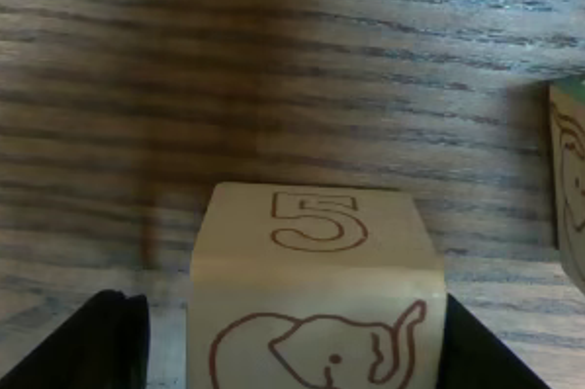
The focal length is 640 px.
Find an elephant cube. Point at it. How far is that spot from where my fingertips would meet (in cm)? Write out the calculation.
Where the fingertips would meet: pixel (253, 327), depth ≈ 9.5 cm
Elephant cube: pixel (319, 290), depth ≈ 7.5 cm
Forward = object depth − fingertip depth = 7.5 − 9.5 = -2.0 cm
Right of the fingertips ≈ 0.8 cm
Down from the fingertips ≈ -1.2 cm
Total distance = √(forward² + right² + down²) = √((-2.0)² + 0.8² + (-1.2)²) = 2.5 cm
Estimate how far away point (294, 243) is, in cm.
8.2
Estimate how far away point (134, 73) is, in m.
0.104
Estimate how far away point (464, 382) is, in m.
0.071
